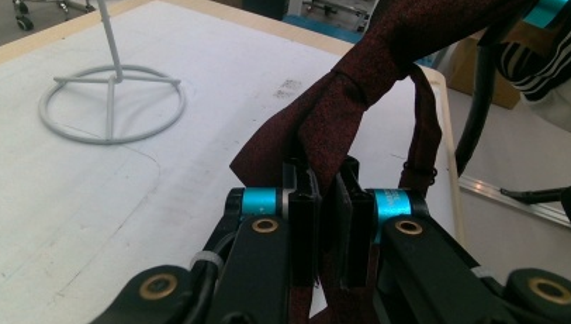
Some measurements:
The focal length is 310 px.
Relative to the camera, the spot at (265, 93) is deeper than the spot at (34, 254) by 0.177 metres.
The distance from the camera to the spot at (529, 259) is 0.996 metres.
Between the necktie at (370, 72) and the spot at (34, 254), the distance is 0.242 metres.
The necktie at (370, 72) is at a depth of 0.086 metres.
